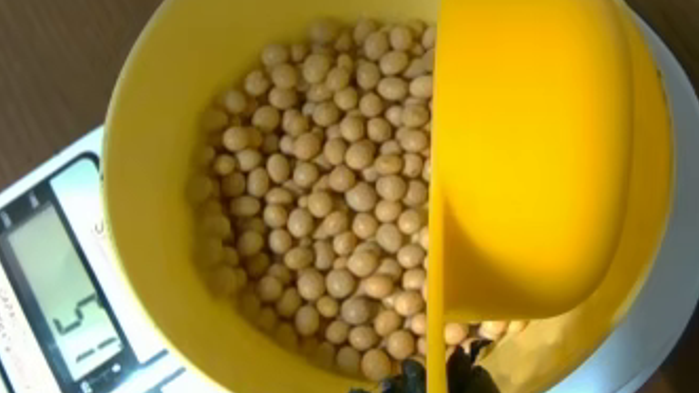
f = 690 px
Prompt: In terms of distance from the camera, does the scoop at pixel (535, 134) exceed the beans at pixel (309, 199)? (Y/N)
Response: N

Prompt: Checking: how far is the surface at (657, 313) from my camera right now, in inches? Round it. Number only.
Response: 7

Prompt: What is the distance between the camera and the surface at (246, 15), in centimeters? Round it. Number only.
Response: 17

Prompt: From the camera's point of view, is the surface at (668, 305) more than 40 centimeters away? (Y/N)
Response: N

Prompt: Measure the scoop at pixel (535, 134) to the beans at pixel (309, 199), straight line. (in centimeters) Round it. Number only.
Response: 9

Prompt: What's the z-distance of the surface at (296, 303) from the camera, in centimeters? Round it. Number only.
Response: 17

